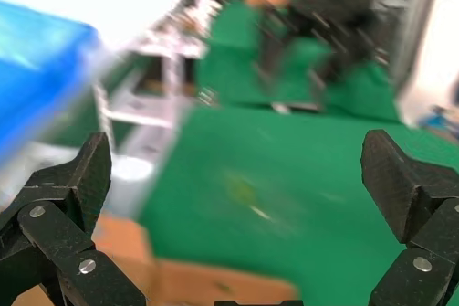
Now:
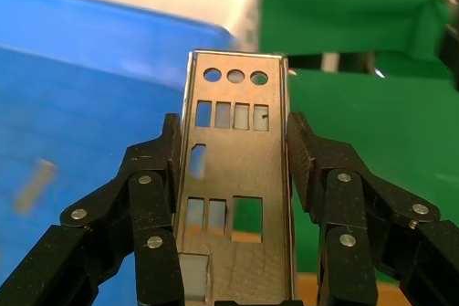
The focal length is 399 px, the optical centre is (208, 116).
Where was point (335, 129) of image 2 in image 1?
[242, 153]
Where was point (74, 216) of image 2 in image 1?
on the gripper
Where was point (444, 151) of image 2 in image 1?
[335, 176]
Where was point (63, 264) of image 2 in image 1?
on the gripper
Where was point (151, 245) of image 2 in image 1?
on the gripper
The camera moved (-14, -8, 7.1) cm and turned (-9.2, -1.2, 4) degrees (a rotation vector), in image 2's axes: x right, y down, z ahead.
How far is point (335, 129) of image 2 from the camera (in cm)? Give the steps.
Same point in image 1: (242, 153)
Lens distortion: small
Without the rotation = (242, 153) rotated by (9.2, 1.2, -4) degrees = (251, 86)
Parallax in x = 251 - 335 = -84 px
Pixels from centre = 251 - 208 = 43 px
Depth = (focal length × move right - pixels from centre × move ahead) / parallax = (399 × (-14) - 43 × 7.1) / (-84) = (-5586 - 305.3) / (-84) = -5891.3 / (-84) = 70.1 cm
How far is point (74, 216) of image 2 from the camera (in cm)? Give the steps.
Same point in image 1: it moves with the camera, so can't triangulate
Depth ≈ 10.7 cm
